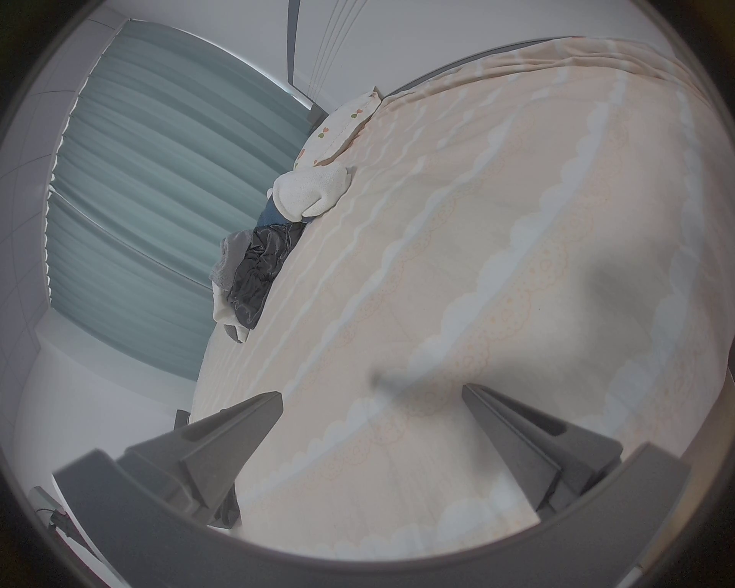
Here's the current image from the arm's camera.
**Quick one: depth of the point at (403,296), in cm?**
13.3 centimeters

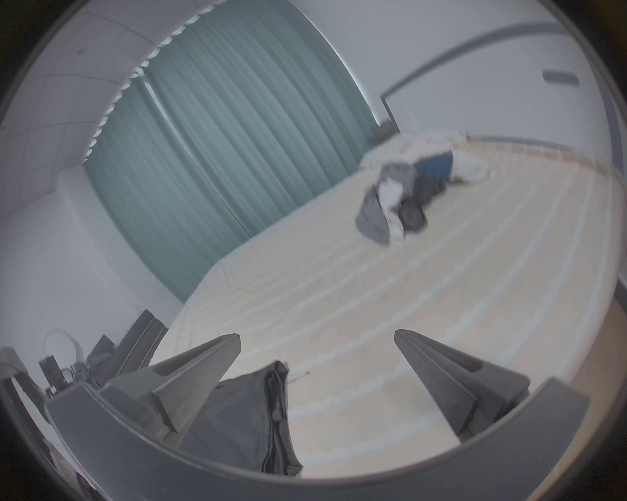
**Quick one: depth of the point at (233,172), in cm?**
146.3 centimeters

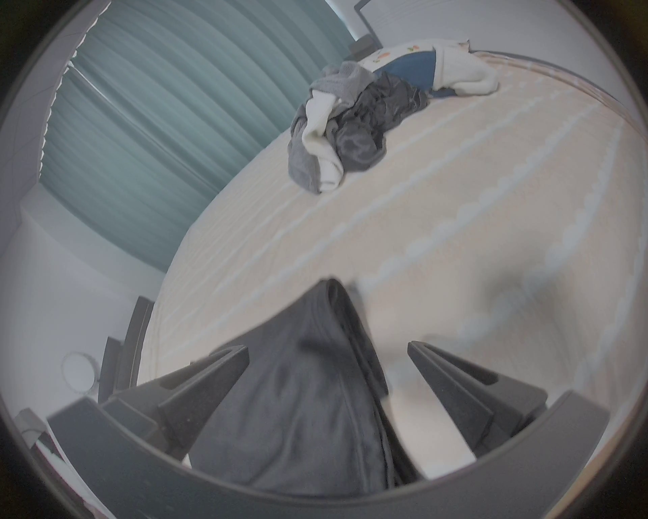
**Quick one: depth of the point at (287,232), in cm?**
26.1 centimeters

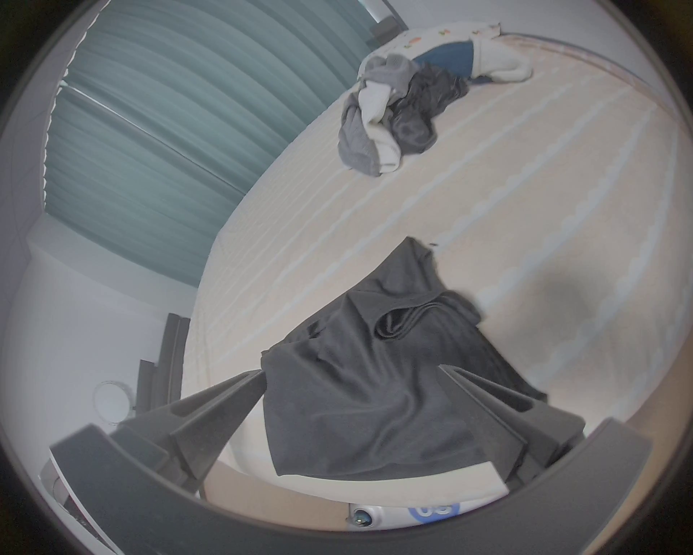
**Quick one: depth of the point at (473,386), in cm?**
6.3 centimeters

